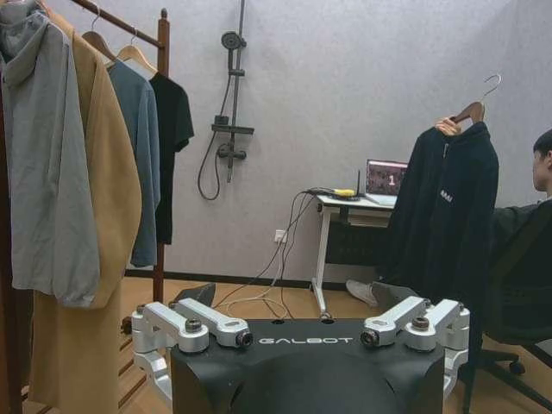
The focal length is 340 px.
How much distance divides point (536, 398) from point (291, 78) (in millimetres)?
2095

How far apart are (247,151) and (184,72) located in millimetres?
642

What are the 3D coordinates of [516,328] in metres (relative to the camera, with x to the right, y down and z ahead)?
(0.878, 0.430, 1.239)

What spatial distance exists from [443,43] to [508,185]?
102.8 centimetres

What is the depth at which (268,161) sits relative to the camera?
7.631 feet

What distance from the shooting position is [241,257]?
2.439 meters

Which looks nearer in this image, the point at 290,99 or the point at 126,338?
the point at 126,338

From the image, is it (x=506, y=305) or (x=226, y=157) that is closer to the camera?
(x=506, y=305)

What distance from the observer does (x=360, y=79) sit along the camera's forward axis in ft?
7.410

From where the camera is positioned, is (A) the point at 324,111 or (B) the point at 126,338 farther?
(A) the point at 324,111

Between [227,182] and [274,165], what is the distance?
0.344m

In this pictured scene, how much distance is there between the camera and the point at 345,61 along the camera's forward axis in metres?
2.233

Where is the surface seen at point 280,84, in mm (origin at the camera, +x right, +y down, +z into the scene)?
(21, -840, 2237)

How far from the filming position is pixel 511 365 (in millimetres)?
1678

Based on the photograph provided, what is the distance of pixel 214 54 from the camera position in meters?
2.180

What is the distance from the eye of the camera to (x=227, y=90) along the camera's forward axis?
2217 millimetres

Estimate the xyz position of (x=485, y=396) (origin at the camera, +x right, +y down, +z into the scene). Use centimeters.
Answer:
(94.1, 83.9, 152.7)

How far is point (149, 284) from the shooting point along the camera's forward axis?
7.597 ft

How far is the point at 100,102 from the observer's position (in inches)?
30.78

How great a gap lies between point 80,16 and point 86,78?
175.5 centimetres

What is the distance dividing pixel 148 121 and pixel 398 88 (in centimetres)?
180.7
